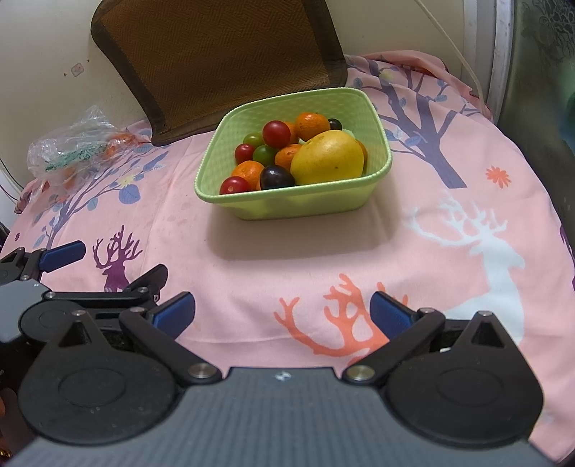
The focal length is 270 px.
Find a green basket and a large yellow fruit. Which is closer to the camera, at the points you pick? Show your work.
Green basket: pixel (350, 106), depth ≈ 28.8 cm
Large yellow fruit: pixel (332, 156), depth ≈ 19.9 cm
Compare the depths: 19.9 < 28.8
Closer to the camera: large yellow fruit
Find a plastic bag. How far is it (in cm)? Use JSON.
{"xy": [67, 158], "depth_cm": 40.2}
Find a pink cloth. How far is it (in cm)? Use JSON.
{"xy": [458, 232], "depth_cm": 19.4}
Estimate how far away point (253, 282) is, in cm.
21.9
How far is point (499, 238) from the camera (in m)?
0.179
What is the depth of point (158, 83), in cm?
40.6
